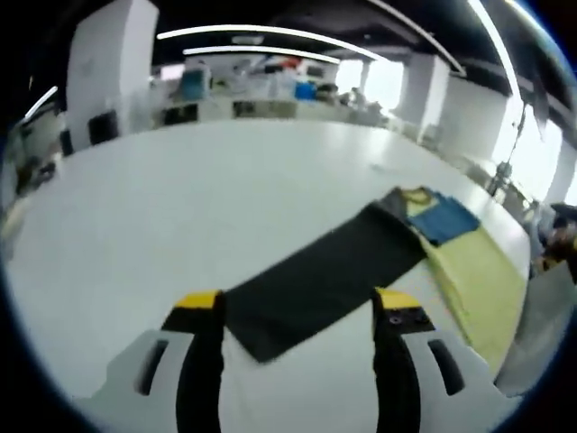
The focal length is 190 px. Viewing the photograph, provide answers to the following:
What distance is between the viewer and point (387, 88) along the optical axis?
13.359ft

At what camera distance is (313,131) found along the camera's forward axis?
2.489 ft

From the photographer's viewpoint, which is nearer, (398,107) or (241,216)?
(241,216)

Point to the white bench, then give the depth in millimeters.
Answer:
(180,198), 302 millimeters

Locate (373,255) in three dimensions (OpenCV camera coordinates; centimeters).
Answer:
(11.1, 6.4, 25.3)

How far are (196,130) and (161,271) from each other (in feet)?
2.150

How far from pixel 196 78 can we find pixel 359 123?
2.170 metres

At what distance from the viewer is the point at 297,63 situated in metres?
4.749

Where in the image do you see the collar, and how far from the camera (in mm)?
(413, 195), 417 mm

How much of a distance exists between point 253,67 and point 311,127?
572.8 centimetres

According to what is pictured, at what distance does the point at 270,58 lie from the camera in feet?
14.912

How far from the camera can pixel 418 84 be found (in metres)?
3.014

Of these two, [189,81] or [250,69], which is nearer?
[189,81]

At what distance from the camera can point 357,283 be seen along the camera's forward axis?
213mm

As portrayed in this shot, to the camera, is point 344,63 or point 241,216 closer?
point 241,216

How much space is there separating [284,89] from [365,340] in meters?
2.508

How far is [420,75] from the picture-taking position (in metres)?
2.852

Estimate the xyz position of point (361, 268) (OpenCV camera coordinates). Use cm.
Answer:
(8.5, 7.5, 23.2)

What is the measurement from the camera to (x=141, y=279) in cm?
16.7
